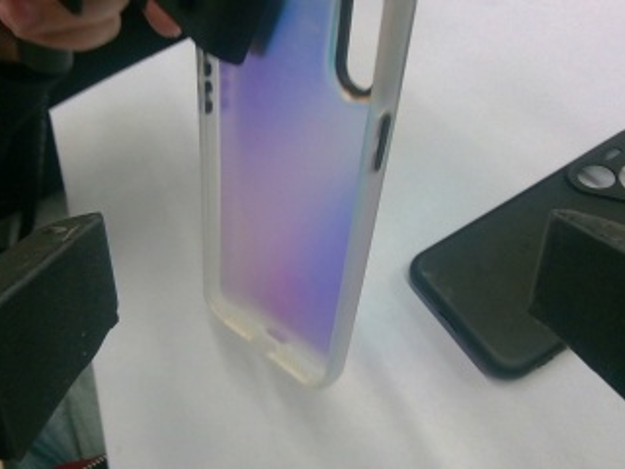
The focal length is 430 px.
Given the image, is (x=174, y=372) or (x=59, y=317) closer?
(x=59, y=317)

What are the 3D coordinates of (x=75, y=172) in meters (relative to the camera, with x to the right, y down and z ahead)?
(-0.212, -0.055, 0.368)

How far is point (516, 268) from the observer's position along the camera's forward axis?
216 millimetres

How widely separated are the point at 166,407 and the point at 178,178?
178 mm

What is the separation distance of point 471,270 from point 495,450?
83 millimetres

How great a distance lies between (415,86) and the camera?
0.33m

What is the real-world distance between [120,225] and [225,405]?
0.17m

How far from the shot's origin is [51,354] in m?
0.07

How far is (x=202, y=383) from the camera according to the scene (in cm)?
22.6

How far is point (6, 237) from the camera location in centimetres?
129.4

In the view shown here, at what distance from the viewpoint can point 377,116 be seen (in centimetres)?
11.0

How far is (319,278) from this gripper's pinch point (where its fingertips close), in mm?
37

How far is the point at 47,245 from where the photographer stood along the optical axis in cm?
7.0

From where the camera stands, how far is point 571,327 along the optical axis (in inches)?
3.14

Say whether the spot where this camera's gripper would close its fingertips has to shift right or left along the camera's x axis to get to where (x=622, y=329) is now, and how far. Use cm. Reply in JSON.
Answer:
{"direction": "right", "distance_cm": 4.7}

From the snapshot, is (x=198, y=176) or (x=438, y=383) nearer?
(x=438, y=383)

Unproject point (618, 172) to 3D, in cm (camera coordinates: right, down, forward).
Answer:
(16.3, -3.3, 23.4)

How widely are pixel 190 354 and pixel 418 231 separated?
0.15 meters

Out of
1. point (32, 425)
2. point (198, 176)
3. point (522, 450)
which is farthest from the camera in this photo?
point (198, 176)

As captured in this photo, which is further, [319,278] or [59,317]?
[319,278]

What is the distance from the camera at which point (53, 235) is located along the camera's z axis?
7.4 cm

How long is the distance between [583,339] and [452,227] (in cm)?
17.7

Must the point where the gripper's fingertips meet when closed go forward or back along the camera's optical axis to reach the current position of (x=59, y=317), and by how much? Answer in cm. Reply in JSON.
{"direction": "back", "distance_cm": 4.5}

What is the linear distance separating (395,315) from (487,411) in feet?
0.20

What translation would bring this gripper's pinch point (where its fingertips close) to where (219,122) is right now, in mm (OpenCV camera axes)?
(-36, -45, 33)

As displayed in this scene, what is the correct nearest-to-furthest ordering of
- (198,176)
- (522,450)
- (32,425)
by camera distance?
1. (32,425)
2. (522,450)
3. (198,176)

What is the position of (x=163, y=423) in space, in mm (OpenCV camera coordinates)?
(-78, 99, 218)
